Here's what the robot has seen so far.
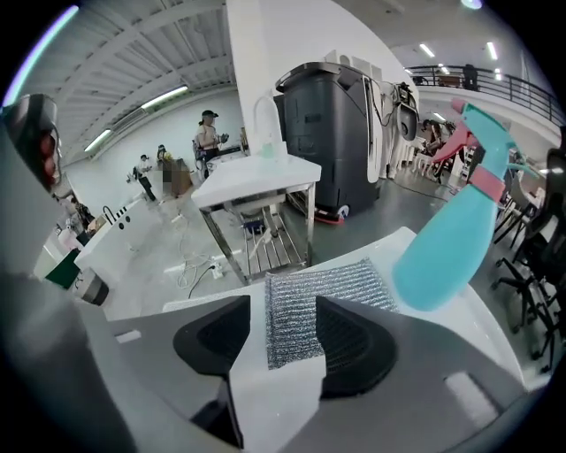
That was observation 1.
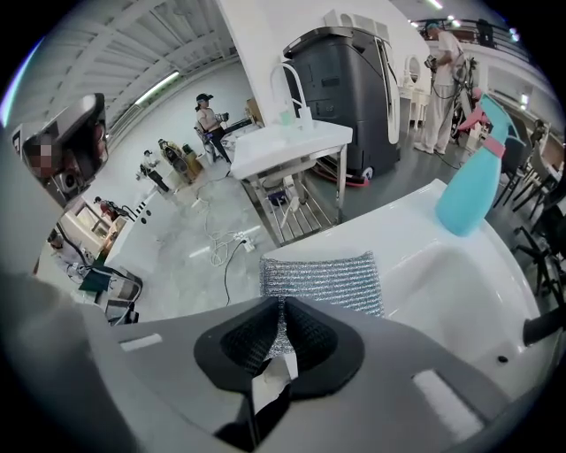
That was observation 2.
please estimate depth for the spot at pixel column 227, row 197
1.952m.
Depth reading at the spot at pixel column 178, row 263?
1.395m.
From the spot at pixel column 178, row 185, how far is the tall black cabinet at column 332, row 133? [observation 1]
4.200m.
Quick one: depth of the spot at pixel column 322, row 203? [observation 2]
1.013m.
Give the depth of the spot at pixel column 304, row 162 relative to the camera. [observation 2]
0.486m.
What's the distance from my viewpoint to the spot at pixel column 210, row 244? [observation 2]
1.410m.
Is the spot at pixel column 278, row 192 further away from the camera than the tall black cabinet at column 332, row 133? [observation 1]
No.
